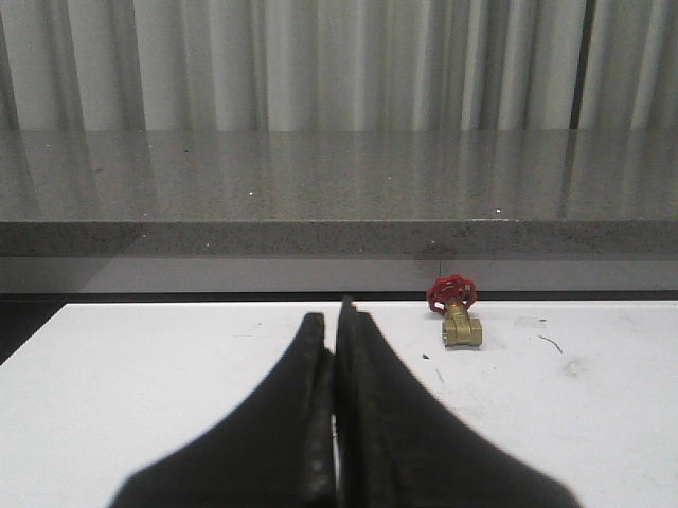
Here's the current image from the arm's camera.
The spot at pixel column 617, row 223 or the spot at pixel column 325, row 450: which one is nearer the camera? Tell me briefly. The spot at pixel column 325, row 450, I think.
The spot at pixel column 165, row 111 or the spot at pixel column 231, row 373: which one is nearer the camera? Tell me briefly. The spot at pixel column 231, row 373, I think.
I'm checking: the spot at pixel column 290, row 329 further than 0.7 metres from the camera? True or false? false
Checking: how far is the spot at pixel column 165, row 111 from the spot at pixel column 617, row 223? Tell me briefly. Roughly 0.926 metres in a straight line.
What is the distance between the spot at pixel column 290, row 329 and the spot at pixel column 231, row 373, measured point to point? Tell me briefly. Somewhere around 0.086 metres.
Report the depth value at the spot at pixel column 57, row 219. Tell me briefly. Somewhere near 0.569 metres.
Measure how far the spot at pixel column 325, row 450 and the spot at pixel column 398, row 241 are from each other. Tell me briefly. Best guess: 0.494 metres.
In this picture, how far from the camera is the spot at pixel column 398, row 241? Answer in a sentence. I'd say 0.561 metres.
